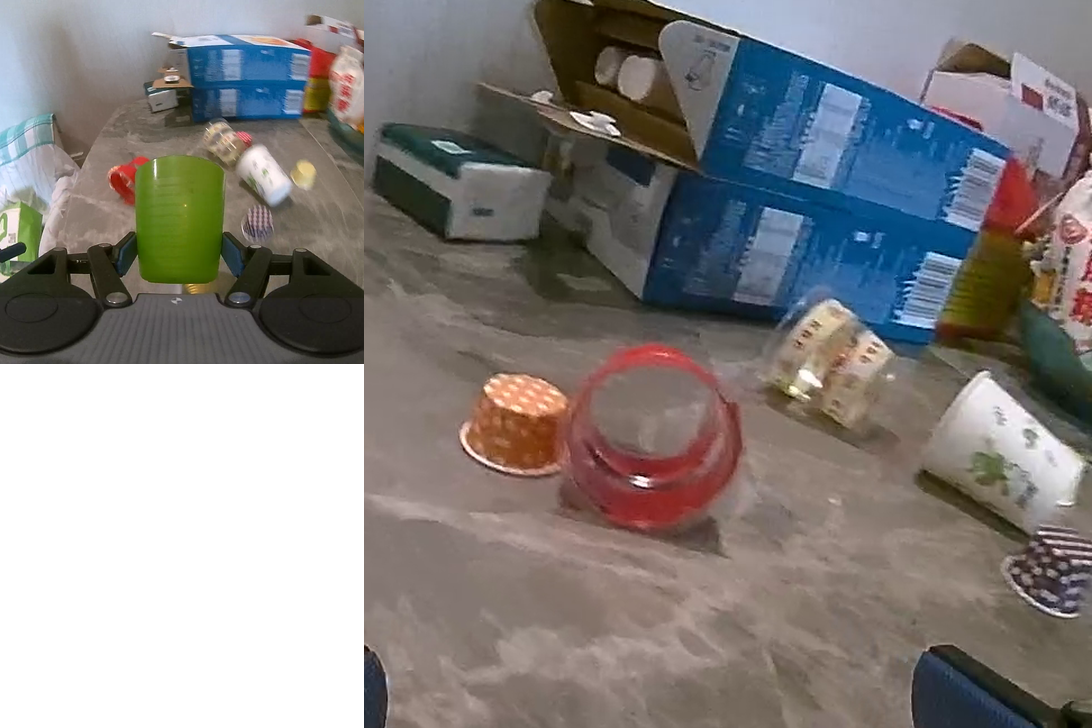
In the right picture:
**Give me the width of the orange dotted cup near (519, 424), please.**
around 4.1 centimeters

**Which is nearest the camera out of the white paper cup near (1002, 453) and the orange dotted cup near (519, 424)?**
the orange dotted cup

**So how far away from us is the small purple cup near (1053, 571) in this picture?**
around 37.3 centimeters

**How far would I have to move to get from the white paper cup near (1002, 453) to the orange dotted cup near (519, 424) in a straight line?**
around 25.8 centimeters

